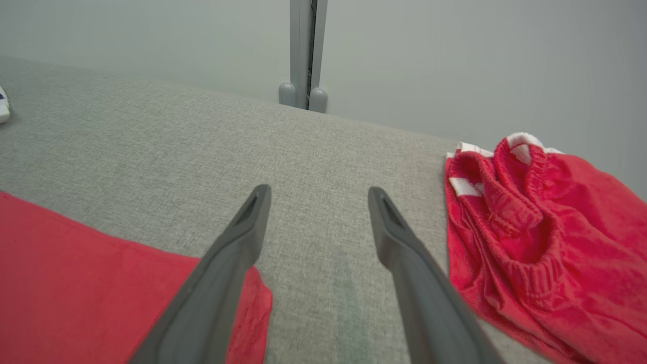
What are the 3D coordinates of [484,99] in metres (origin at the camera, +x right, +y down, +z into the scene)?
(0.319, -0.157, 0.476)

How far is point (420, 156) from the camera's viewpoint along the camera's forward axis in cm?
22.7

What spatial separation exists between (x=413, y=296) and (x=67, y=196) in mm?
206

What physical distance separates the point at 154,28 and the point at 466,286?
70.3 centimetres

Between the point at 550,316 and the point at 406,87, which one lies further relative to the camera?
the point at 406,87

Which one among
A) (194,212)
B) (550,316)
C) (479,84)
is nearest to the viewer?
(550,316)

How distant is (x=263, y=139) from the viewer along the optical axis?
8.60 inches

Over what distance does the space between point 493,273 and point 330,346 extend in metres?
0.093

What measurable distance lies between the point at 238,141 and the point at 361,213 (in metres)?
0.120

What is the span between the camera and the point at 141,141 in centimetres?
19.5

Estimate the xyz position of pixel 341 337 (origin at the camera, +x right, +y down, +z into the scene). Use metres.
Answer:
(0.010, 0.076, 0.118)

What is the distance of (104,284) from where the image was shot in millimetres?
115

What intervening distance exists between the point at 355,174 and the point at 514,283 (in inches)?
4.67

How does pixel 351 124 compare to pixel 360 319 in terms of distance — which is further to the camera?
pixel 351 124

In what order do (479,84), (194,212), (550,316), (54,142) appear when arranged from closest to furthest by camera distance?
(550,316) → (194,212) → (54,142) → (479,84)

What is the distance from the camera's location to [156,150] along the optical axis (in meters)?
0.189

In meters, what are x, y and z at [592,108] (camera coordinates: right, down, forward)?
(0.506, -0.132, 0.435)

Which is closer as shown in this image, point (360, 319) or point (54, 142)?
point (360, 319)

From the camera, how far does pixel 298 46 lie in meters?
0.491

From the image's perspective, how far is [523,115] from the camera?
1.569ft

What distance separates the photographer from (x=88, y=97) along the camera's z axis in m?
0.235

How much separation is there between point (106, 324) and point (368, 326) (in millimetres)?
121

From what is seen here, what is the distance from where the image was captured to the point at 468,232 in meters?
0.157
